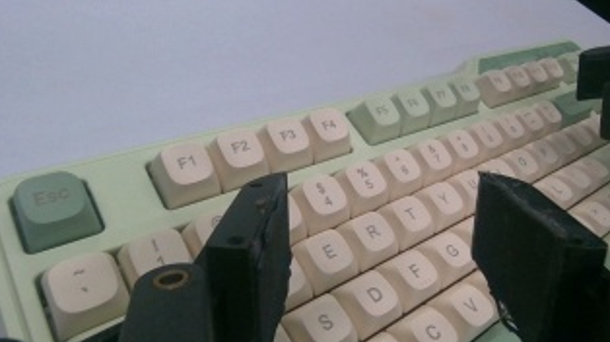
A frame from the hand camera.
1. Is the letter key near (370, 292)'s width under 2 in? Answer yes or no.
yes
